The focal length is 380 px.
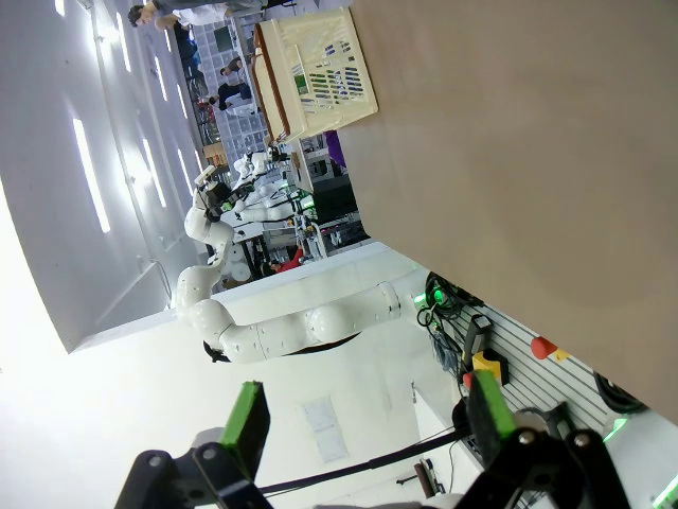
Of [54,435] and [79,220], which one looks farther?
[79,220]

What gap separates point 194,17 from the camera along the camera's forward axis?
2.78 m

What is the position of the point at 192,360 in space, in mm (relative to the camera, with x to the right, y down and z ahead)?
(-768, 509, 1864)

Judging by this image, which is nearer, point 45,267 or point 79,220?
point 45,267

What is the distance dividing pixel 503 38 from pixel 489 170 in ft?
0.60

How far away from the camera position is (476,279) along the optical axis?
614 millimetres

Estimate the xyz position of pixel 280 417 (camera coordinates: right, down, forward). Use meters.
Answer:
(-0.350, 0.929, 2.157)

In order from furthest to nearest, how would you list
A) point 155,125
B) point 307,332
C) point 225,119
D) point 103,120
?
point 225,119
point 155,125
point 103,120
point 307,332

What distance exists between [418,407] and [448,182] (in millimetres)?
939

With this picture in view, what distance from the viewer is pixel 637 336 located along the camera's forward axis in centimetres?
29.4

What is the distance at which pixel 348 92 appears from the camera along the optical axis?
751mm

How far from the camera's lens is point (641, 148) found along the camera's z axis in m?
0.24

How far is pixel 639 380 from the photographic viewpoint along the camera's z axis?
11.70 inches

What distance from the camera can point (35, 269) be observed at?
1.68m

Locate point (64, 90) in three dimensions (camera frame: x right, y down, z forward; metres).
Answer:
(-2.293, -1.441, 2.366)

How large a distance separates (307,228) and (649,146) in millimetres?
2919

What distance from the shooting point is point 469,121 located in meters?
0.48

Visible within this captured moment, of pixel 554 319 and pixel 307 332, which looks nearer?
pixel 554 319

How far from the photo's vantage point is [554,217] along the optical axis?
1.251ft

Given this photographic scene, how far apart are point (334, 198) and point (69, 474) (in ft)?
9.32

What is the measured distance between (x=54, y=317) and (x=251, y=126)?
5.53m

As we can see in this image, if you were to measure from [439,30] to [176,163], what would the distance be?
20.372 ft

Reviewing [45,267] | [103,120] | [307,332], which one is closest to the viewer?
[307,332]
